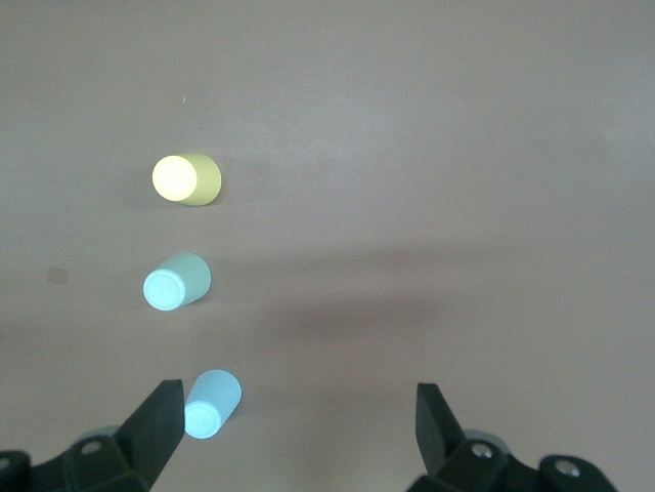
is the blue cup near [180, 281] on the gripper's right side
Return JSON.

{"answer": false}

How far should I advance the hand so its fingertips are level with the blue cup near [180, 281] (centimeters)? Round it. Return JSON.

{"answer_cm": 35}

